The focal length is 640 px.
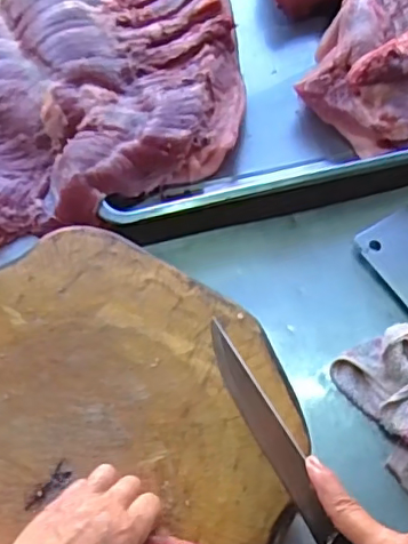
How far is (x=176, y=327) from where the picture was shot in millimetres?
543

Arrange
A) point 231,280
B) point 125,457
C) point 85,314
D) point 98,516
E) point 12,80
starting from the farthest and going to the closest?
point 12,80 → point 231,280 → point 85,314 → point 125,457 → point 98,516

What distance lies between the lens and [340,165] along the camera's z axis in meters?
0.678

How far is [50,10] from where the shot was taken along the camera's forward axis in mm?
712

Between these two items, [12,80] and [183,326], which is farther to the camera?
[12,80]

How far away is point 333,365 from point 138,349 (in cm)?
19.7

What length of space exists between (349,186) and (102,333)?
1.002 ft

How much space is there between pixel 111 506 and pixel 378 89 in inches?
19.01

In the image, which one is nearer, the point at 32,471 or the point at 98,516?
the point at 98,516

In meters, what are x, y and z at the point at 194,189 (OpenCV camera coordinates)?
(-0.010, -0.090, 0.718)

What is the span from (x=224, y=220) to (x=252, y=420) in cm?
23.7

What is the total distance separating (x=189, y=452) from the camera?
1.650 ft

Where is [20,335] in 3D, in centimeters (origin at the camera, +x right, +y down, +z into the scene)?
(-15.9, 5.5, 55.4)

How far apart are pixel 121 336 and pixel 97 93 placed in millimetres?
279

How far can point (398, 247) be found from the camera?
65.1 cm

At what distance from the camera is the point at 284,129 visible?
740 millimetres

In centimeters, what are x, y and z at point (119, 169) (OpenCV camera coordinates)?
(-8.5, -10.2, 66.2)

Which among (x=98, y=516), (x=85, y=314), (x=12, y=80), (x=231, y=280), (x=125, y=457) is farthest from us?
(x=12, y=80)

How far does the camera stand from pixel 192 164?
684 mm

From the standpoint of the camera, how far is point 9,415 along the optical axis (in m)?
0.526

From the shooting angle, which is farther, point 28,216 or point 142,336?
point 28,216

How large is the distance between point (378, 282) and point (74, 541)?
38.6 centimetres

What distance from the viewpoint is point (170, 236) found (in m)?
0.659
